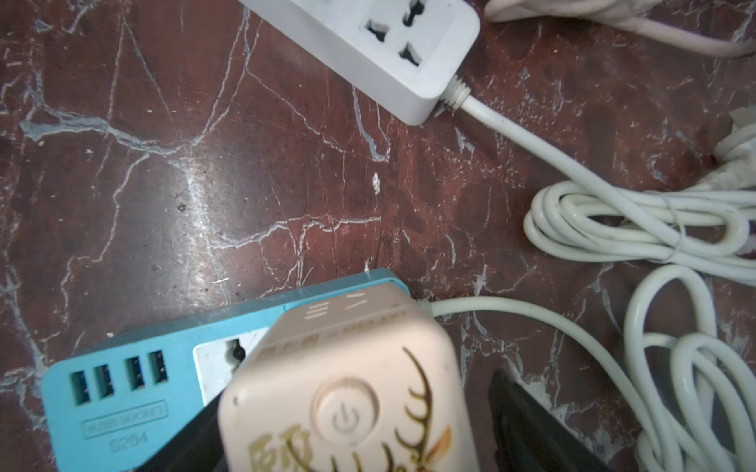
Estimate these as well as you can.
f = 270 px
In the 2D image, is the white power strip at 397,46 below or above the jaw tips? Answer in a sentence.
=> The white power strip at 397,46 appears above the jaw tips in the 2D image.
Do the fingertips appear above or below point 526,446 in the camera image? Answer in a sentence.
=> In the camera image, the fingertips are above point 526,446.
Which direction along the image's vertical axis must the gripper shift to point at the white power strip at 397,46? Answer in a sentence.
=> It has to go up to point at the white power strip at 397,46.
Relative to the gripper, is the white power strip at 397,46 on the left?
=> nope
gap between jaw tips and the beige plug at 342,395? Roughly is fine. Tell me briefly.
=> 4 centimeters, roughly.
